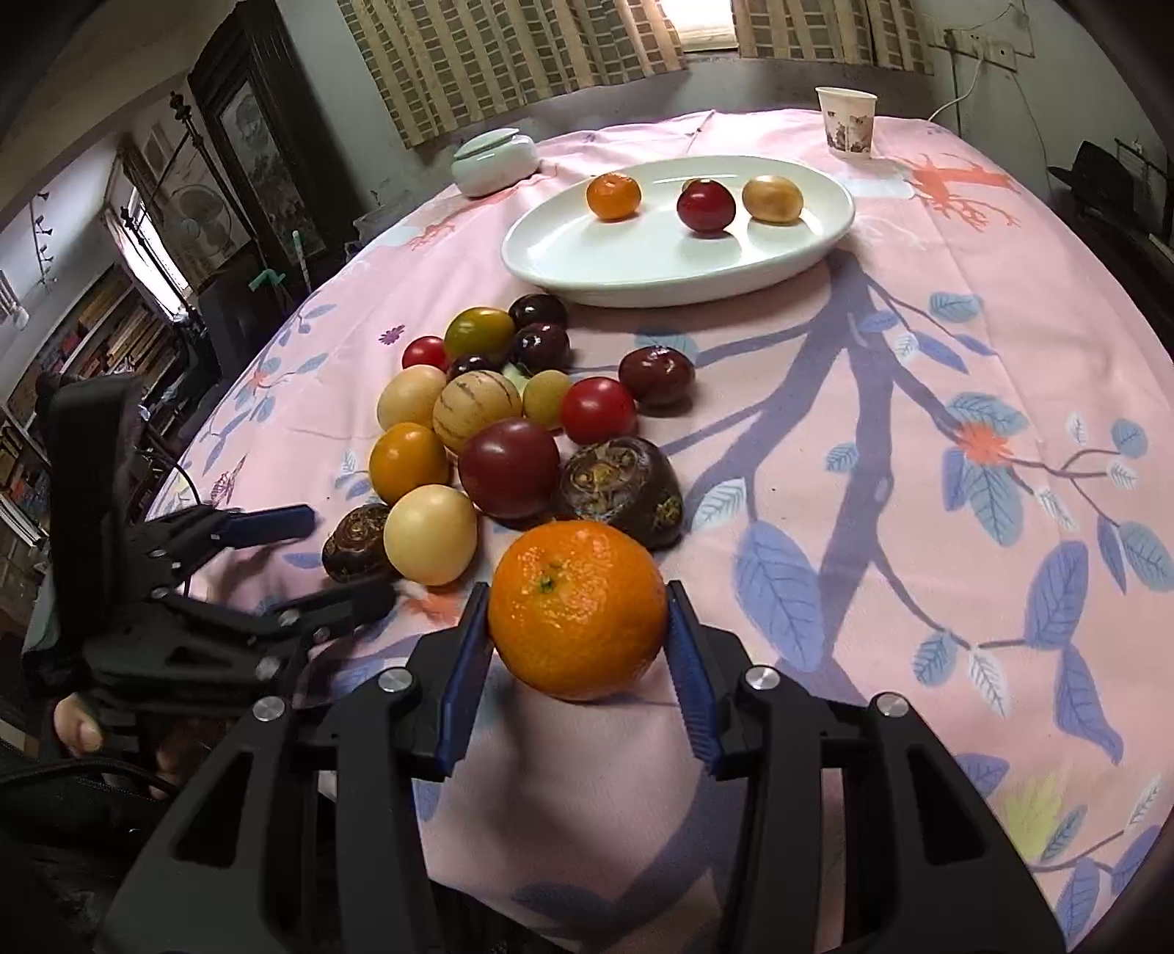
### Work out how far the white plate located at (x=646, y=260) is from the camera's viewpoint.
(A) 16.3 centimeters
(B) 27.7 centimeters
(B)

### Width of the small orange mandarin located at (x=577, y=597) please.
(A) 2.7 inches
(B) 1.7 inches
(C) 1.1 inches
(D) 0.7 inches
(B)

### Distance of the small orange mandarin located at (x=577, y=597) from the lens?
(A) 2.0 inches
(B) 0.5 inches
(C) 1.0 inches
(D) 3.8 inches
(D)

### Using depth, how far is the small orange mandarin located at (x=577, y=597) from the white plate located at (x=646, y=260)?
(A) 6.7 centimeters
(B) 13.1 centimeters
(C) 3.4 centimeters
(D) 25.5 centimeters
(D)

